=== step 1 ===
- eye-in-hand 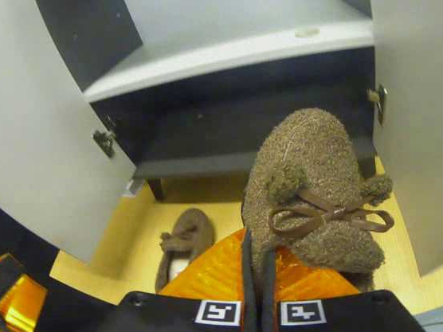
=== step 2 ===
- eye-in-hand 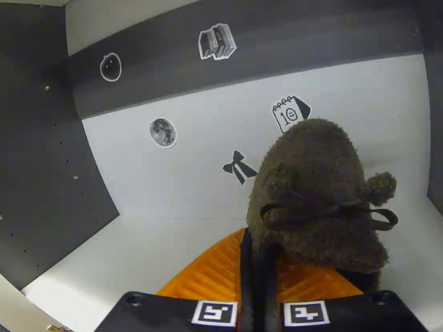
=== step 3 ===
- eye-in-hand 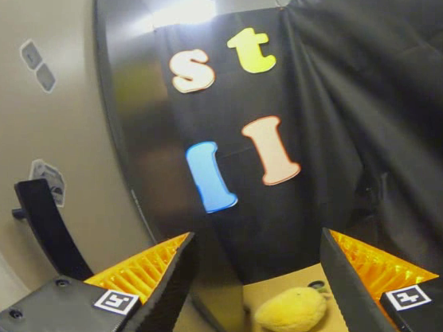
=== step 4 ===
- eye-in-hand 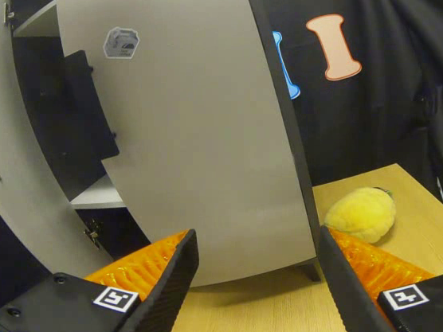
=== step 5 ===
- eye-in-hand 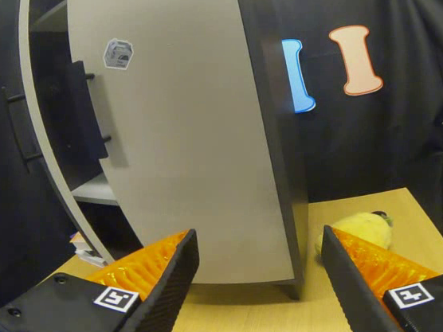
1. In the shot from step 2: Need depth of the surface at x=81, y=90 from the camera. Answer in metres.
Its depth is about 0.346 metres.
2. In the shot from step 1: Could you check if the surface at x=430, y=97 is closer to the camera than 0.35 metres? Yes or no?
Yes
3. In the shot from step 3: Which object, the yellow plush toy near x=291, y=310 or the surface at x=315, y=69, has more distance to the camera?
That would be the surface at x=315, y=69.
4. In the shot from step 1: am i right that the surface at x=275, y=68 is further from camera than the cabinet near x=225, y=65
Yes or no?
Yes
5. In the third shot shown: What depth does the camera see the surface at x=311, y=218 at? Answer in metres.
0.935 metres from the camera.
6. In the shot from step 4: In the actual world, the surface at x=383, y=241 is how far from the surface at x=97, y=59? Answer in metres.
Looks like 0.686 metres.
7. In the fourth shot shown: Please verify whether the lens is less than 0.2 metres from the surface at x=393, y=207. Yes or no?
No
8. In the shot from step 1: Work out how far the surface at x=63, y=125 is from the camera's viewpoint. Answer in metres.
Somewhere near 0.353 metres.
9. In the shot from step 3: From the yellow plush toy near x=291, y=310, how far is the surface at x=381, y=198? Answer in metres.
The distance is about 0.574 metres.
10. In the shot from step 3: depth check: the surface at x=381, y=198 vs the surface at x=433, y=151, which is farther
The surface at x=381, y=198 sits farther back.
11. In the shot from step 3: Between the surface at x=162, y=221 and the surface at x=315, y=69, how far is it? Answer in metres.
It comes to 0.955 metres.
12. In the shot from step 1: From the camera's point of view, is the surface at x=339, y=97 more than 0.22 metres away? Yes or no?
Yes
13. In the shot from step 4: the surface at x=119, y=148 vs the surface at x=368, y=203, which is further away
Looks like the surface at x=368, y=203.
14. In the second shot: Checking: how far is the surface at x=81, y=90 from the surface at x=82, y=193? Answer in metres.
Roughly 0.184 metres in a straight line.
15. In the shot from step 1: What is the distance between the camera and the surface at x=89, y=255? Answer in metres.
Depth: 0.365 metres.
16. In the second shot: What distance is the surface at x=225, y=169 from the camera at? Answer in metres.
Depth: 0.318 metres.
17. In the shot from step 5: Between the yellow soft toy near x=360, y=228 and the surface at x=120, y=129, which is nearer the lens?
The surface at x=120, y=129, it seems.
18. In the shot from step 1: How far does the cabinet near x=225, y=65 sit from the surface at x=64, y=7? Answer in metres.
I get 0.351 metres.
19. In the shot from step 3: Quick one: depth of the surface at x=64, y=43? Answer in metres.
Looks like 0.236 metres.
